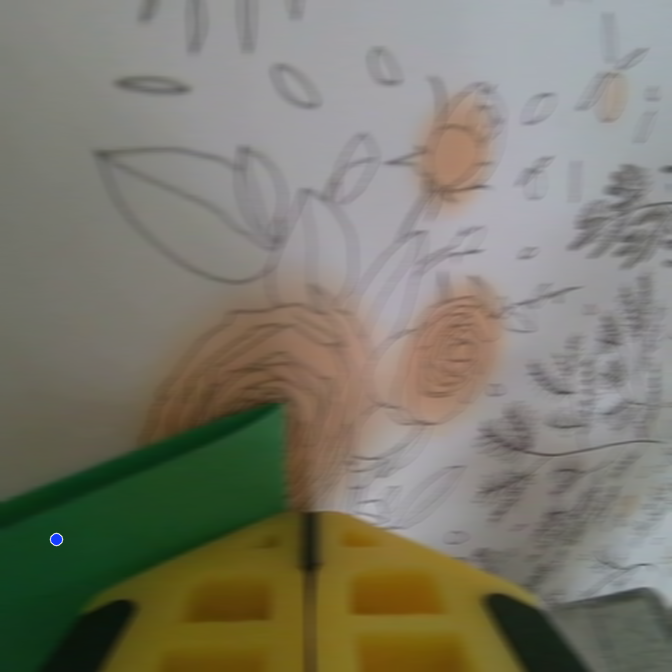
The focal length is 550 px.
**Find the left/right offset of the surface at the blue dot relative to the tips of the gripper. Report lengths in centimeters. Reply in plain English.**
Roughly 3.1 centimetres to the left for the surface at the blue dot.

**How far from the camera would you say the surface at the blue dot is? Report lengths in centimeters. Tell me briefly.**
6.6 centimetres from the camera.

